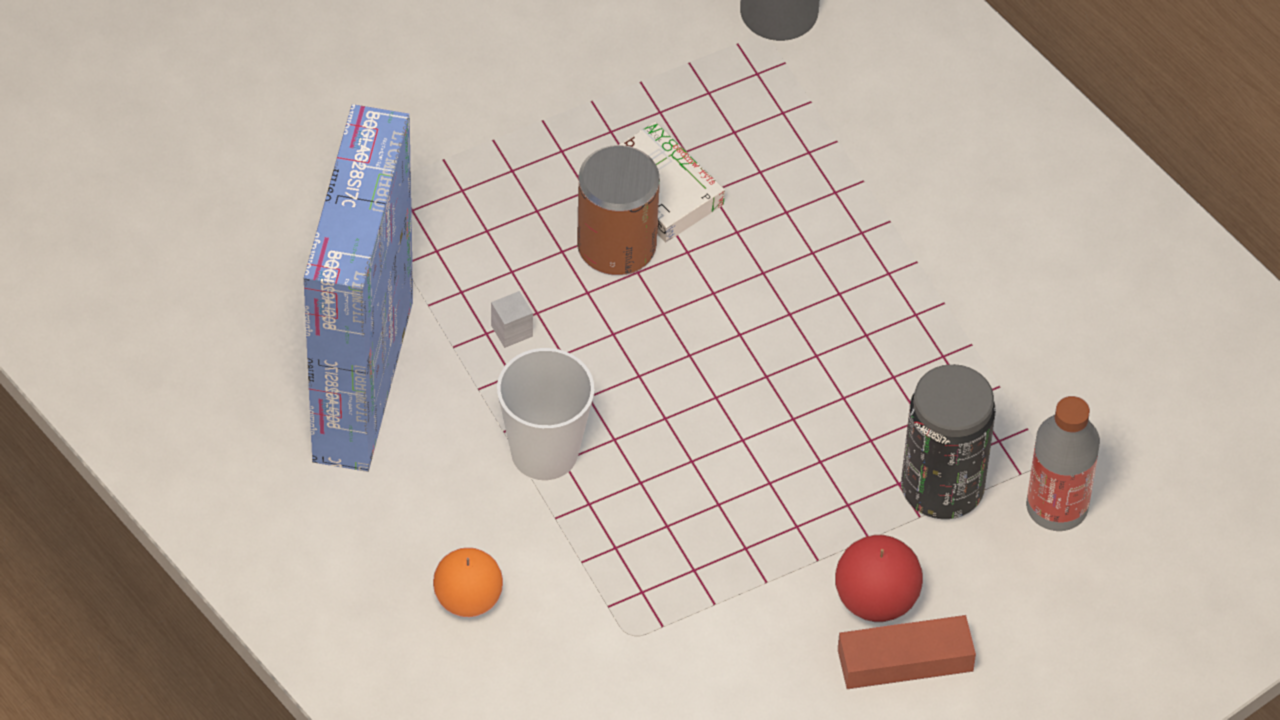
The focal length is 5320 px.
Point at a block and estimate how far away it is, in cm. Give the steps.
Position in the image: (906, 652)
Edges: (840, 661), (972, 642)
Span in pixels = sqrt((972 - 840)^2 + (661 - 642)^2) = 133 px
Physical span ≈ 11.8 cm
Distance = focal length * physical span / span in pixels = 5320 * 11.8 / 133 = 472.0 cm
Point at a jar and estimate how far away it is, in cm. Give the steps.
Position in the image: (948, 442)
Edges: (906, 436), (990, 447)
Span in pixels = sqrt((990 - 906)^2 + (447 - 436)^2) = 85 px
Physical span ≈ 7.5 cm
Distance = focal length * physical span / span in pixels = 5320 * 7.5 / 85 = 469.4 cm
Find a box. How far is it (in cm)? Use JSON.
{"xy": [359, 287], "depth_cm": 454.5}
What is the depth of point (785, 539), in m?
4.749
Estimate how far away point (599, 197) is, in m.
4.822
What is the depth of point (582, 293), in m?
4.896
